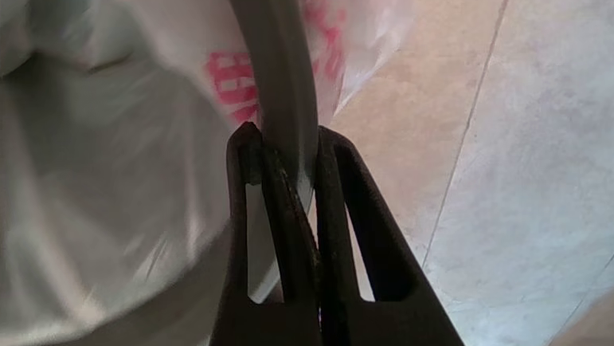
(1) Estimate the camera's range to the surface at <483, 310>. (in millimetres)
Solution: 817
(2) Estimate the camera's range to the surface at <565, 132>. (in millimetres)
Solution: 579
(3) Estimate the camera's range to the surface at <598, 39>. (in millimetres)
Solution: 498
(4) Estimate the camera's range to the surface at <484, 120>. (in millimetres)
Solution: 542
